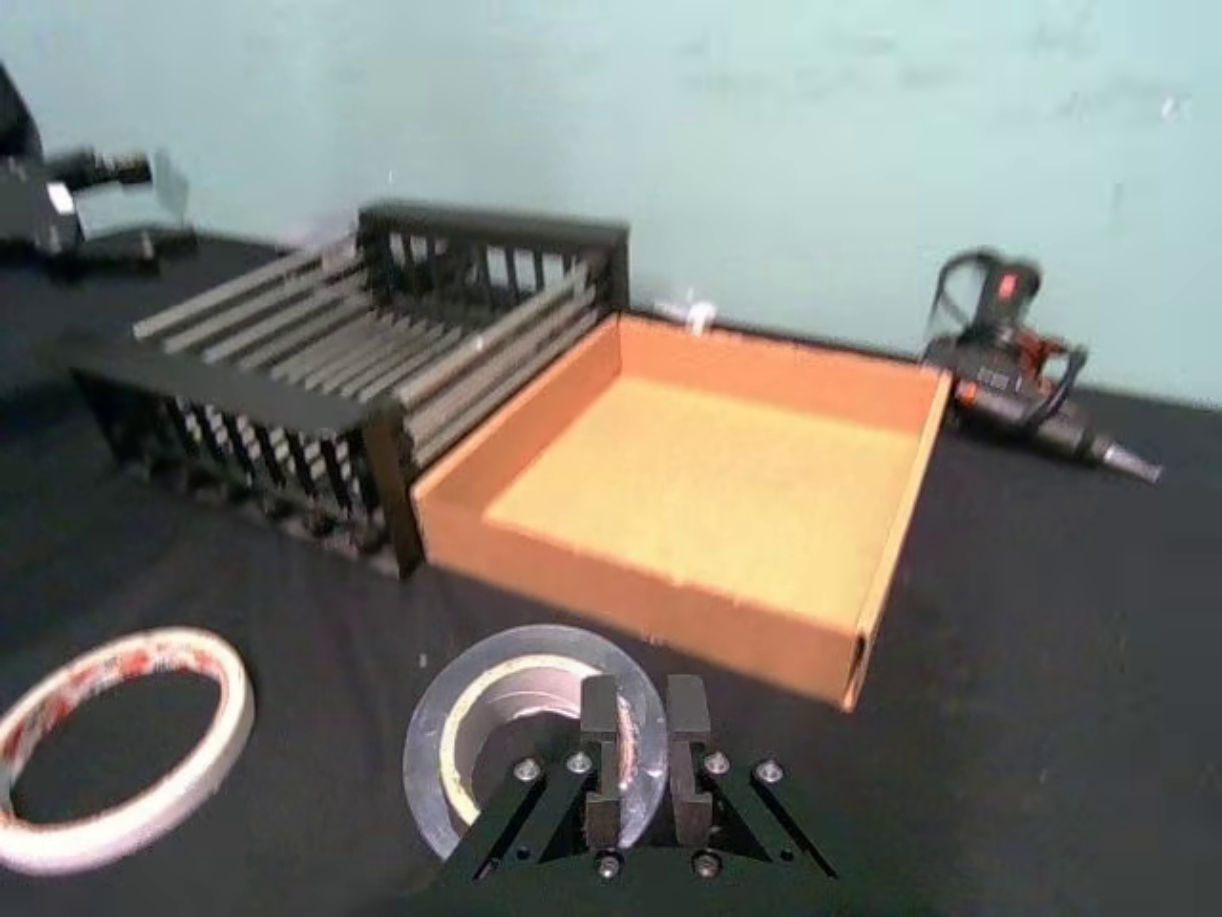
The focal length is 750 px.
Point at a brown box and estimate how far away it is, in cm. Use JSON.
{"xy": [707, 491], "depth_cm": 38.8}
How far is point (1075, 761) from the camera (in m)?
0.252
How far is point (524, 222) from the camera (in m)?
0.506
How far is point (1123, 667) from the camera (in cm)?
28.3
